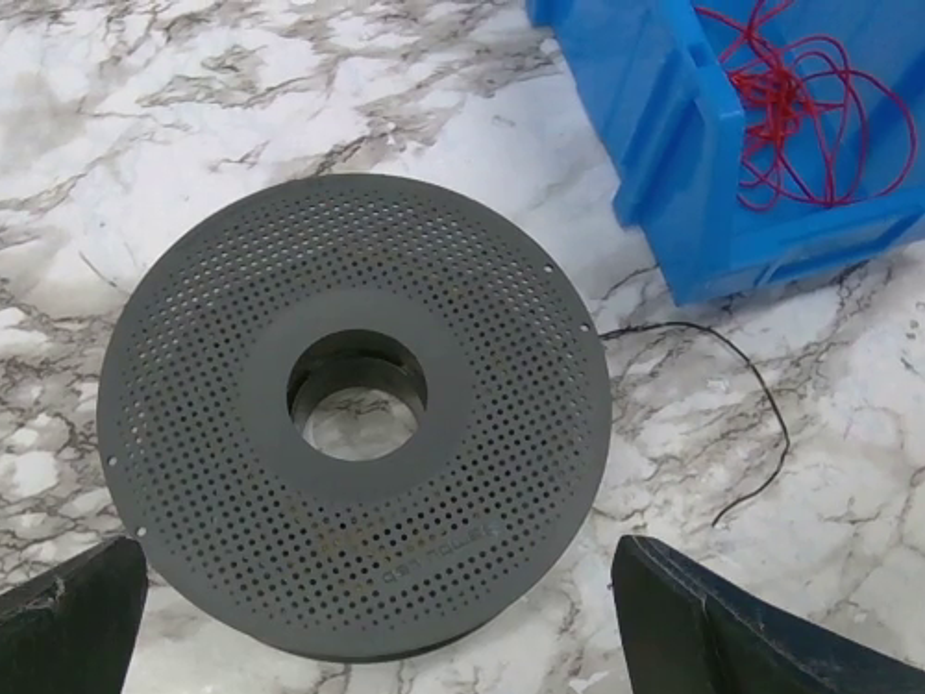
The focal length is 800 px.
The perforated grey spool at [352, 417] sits 0.234 metres from the gripper's fingertips.
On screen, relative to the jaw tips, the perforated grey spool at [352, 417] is higher.
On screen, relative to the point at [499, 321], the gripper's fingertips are lower.
